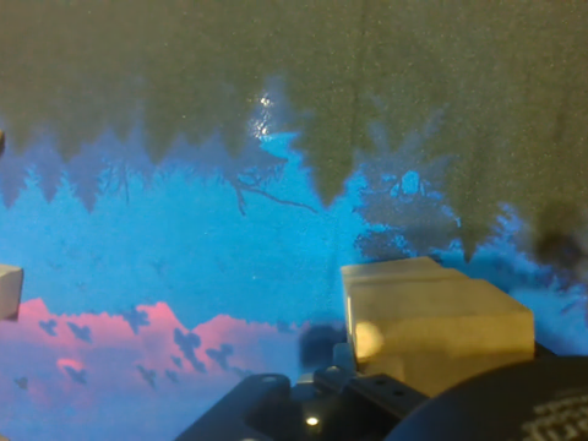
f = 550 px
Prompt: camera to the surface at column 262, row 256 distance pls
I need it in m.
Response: The surface at column 262, row 256 lies at roughly 0.356 m from the camera.

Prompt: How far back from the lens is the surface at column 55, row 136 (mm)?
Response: In this image, the depth of the surface at column 55, row 136 is roughly 353 mm.

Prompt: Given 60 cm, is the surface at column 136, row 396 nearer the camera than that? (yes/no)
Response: yes

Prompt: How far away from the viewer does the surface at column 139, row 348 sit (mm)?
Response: The surface at column 139, row 348 lies at roughly 362 mm from the camera.

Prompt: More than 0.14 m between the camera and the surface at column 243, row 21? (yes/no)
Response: yes

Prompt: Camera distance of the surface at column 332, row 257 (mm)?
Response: The surface at column 332, row 257 sits 355 mm from the camera.

